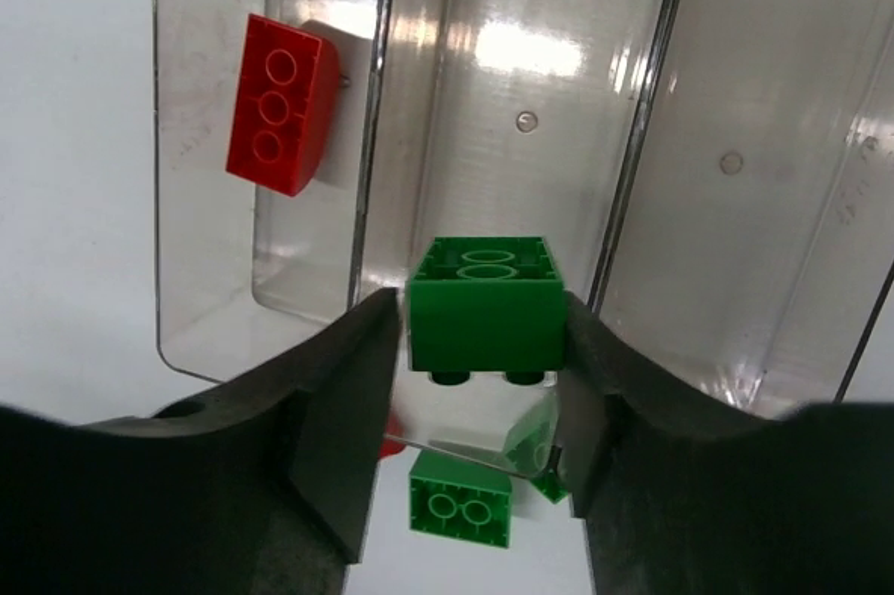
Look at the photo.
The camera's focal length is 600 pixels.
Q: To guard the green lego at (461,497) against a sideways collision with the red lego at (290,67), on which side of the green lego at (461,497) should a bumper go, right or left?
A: Left.
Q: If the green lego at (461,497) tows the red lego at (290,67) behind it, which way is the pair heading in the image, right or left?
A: Right.
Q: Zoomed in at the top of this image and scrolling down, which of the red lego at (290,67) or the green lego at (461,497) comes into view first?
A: The red lego.
